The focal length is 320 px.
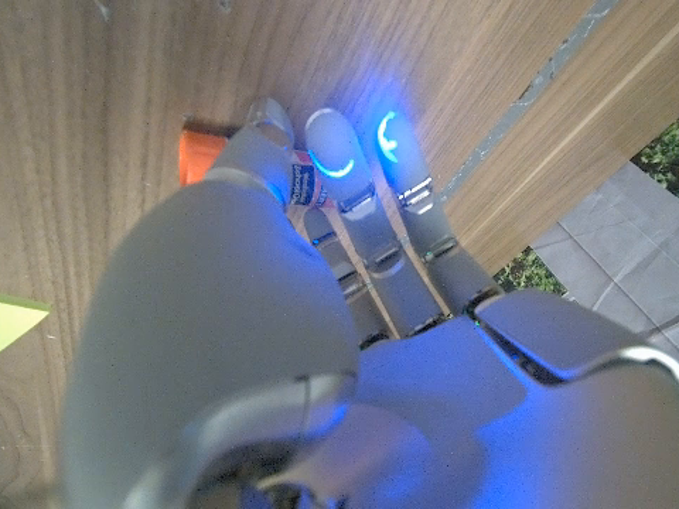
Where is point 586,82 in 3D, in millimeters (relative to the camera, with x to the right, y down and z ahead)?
(183, -117, 220)

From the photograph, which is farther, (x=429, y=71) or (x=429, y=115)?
(x=429, y=115)

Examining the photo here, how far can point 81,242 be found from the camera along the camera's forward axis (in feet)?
0.572

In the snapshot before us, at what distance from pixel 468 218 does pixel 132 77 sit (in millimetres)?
275

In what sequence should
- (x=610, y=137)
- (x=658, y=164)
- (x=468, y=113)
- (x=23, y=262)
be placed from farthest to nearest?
1. (x=658, y=164)
2. (x=610, y=137)
3. (x=468, y=113)
4. (x=23, y=262)

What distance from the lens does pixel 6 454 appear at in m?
0.313

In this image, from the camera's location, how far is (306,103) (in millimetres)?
160

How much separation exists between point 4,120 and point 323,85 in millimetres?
119

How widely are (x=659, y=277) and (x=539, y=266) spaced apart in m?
0.129

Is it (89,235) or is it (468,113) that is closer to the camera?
(89,235)

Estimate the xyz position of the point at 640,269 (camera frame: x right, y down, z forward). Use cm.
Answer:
(35.3, 1.6, 33.8)

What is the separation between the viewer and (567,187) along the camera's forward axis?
1.126ft

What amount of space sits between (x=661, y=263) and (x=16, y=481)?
0.732 meters

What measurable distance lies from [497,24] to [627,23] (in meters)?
0.112

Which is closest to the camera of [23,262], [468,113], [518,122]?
[23,262]

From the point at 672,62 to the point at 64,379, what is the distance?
0.536 metres

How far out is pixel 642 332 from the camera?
33.3 centimetres

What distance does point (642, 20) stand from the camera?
0.194m

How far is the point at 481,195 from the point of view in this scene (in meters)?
0.286

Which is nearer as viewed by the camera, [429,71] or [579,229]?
[429,71]

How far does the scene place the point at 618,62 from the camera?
0.217 metres

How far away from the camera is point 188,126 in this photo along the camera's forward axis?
0.149 m

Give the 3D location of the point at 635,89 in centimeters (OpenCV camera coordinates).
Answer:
(25.3, -12.9, 24.9)
